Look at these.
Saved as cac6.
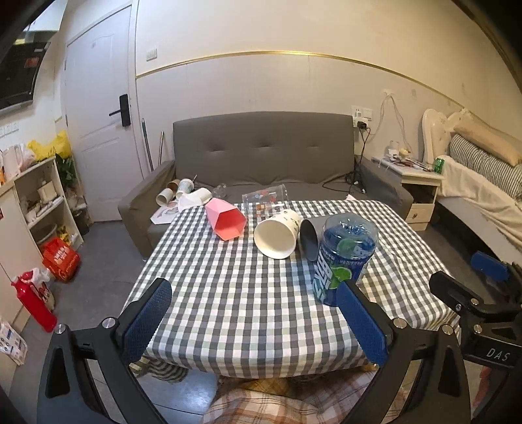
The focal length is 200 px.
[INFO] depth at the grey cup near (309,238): 13.2in
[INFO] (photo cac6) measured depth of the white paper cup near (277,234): 12.8in
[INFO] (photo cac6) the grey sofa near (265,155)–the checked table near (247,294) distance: 40.5in
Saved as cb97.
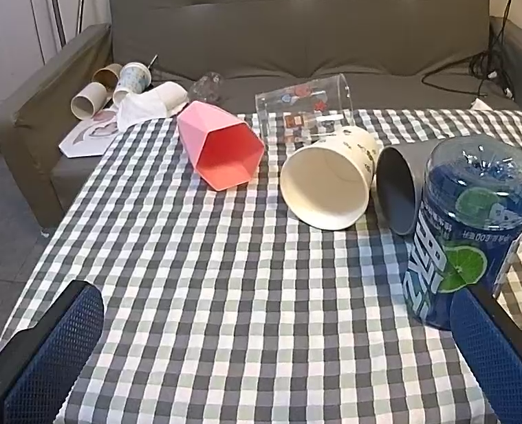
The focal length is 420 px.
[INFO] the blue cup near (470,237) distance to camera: 8.0in
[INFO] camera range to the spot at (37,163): 34.2in
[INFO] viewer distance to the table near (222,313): 11.0in
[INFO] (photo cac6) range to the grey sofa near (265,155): 45.8in
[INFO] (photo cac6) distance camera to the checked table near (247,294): 10.8in
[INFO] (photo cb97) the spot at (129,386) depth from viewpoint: 9.2in
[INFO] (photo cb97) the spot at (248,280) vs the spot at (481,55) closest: the spot at (248,280)
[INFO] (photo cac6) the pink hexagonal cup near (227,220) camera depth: 14.9in
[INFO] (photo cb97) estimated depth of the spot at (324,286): 11.5in
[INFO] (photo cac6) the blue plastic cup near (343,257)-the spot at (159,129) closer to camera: the blue plastic cup near (343,257)
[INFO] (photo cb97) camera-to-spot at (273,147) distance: 17.7in
